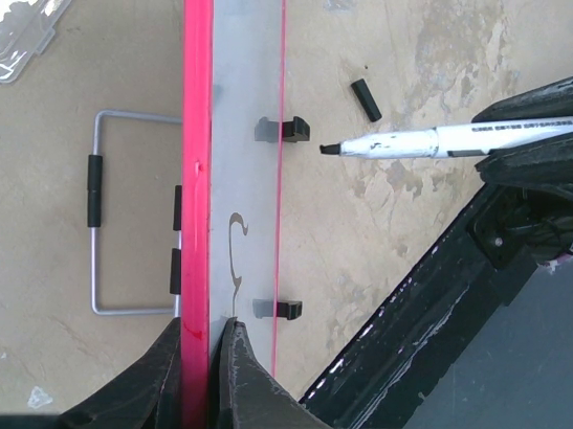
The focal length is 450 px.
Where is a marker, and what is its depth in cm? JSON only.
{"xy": [468, 140], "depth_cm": 13.3}
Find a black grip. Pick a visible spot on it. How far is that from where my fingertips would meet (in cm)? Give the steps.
Where the fingertips would meet: at (206, 329), depth: about 14.8 cm
Black grip: at (94, 159), depth: about 32.7 cm
Ahead = object depth - fingertip depth = 32.7 - 14.8 = 17.9 cm
Right of the fingertips: about -9.1 cm
Down from the fingertips: about -9.4 cm
Straight-line distance = sqrt(ahead^2 + right^2 + down^2) = sqrt(17.9^2 + (-9.1)^2 + (-9.4)^2) = 22.2 cm
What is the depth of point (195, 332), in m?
0.103
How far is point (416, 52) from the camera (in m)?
0.432
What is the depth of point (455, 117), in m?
0.458
